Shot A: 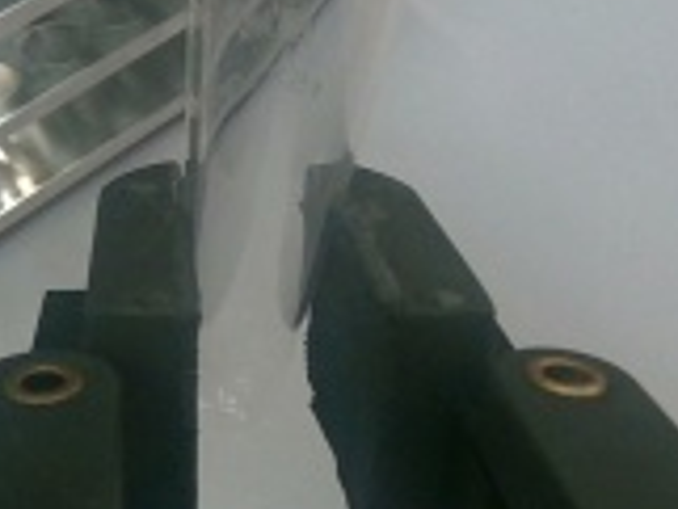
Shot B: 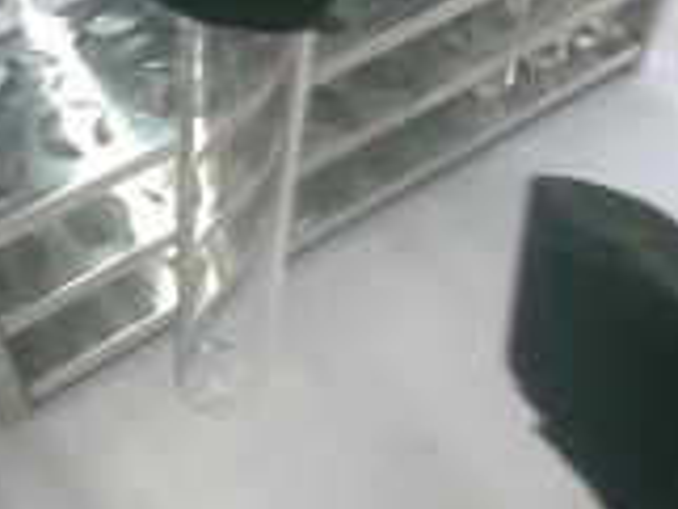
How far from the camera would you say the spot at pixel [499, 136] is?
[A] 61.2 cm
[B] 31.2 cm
B

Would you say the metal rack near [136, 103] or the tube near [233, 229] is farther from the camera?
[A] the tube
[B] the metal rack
B

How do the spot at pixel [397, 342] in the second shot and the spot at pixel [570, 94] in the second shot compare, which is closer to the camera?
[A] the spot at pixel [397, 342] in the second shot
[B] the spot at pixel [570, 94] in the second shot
A

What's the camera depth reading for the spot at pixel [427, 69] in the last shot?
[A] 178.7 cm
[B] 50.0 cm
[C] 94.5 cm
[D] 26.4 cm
D

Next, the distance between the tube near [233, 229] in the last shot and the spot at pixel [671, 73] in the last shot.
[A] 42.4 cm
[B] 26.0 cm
B

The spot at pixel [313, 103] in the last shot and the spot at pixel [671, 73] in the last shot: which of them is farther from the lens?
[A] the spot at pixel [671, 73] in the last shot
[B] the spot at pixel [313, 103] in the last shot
A

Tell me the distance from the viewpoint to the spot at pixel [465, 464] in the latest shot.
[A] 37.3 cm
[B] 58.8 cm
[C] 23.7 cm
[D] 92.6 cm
C

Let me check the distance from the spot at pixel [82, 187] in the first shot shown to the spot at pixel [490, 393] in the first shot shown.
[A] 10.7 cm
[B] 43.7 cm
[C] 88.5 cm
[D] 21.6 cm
D

